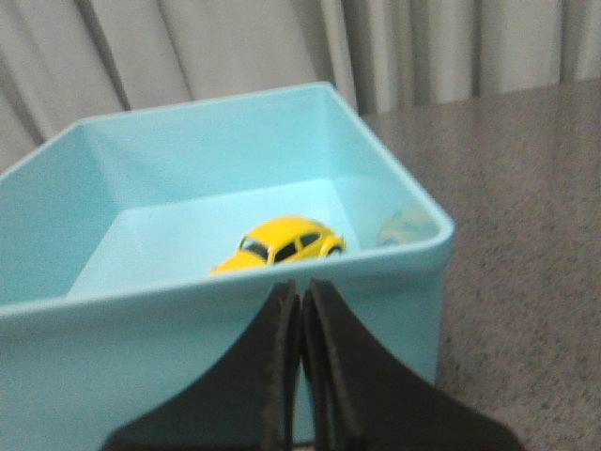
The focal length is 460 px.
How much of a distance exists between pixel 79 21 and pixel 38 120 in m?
0.14

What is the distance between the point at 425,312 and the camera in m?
0.17

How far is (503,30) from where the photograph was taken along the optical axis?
670 millimetres

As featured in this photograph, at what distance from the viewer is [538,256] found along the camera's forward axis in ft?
1.00

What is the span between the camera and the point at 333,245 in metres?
0.31

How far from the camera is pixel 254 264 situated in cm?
28.6

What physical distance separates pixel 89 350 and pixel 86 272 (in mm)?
227

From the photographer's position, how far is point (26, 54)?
1.961ft

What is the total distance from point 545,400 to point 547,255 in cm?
12.3

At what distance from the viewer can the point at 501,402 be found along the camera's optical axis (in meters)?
0.21

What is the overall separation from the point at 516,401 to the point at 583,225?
0.18 metres

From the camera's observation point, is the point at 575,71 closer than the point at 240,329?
No

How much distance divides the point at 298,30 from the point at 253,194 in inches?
11.15

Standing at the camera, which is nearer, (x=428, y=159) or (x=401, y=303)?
(x=401, y=303)

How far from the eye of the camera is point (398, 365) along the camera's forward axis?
0.08 metres

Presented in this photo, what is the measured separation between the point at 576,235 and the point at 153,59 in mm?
529

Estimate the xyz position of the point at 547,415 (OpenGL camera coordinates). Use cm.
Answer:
(10.7, -9.1, -20.1)

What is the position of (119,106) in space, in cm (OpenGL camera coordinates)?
(-25.2, 13.6, -64.4)

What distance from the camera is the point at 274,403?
0.07 meters

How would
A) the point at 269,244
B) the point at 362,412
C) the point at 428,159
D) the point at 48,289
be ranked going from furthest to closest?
the point at 428,159 → the point at 48,289 → the point at 269,244 → the point at 362,412

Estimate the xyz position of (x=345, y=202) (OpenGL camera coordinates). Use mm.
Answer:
(37, 2, -392)

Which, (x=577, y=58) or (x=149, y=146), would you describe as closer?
(x=149, y=146)

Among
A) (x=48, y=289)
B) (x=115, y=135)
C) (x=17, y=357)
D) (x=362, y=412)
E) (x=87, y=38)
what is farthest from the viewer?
(x=87, y=38)
